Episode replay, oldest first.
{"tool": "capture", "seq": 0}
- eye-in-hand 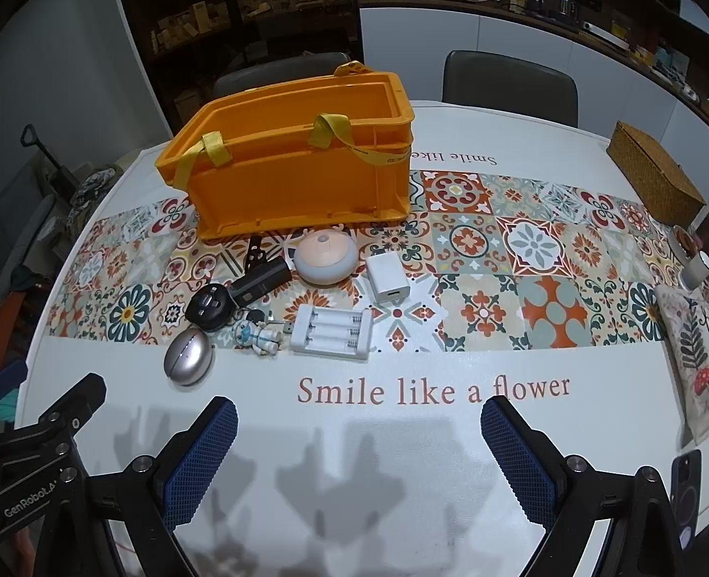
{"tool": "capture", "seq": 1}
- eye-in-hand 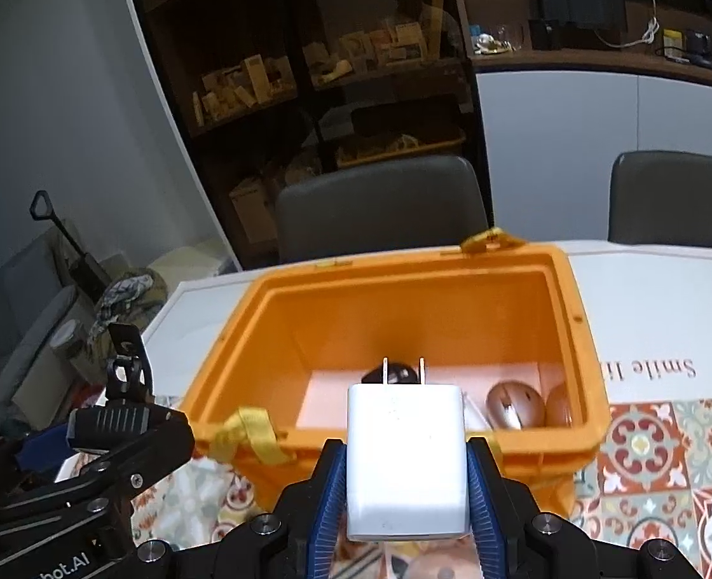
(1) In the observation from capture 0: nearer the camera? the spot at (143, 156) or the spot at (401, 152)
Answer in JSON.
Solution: {"answer": "spot at (401, 152)"}
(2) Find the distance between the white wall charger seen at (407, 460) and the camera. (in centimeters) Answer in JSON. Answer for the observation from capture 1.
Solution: {"answer_cm": 10.3}
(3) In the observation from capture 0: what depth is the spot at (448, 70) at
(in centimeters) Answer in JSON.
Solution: {"answer_cm": 55.1}
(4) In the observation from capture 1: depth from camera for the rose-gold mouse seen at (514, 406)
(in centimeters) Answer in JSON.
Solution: {"answer_cm": 30.5}
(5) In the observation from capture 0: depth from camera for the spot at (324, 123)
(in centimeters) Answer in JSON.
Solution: {"answer_cm": 25.5}
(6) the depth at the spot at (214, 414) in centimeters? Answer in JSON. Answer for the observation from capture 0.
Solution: {"answer_cm": 9.1}
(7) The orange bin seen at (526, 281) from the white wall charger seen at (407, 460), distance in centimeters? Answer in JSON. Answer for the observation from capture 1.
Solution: {"answer_cm": 25.5}
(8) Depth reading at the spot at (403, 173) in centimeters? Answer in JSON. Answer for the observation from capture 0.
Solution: {"answer_cm": 34.5}
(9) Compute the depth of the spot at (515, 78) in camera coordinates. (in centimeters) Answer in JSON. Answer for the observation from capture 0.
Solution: {"answer_cm": 53.5}
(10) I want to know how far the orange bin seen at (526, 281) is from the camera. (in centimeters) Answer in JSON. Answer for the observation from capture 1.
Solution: {"answer_cm": 31.4}
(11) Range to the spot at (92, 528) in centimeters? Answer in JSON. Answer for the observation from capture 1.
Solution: {"answer_cm": 7.0}
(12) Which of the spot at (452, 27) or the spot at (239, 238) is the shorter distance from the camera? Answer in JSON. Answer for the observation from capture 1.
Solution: {"answer": "spot at (452, 27)"}
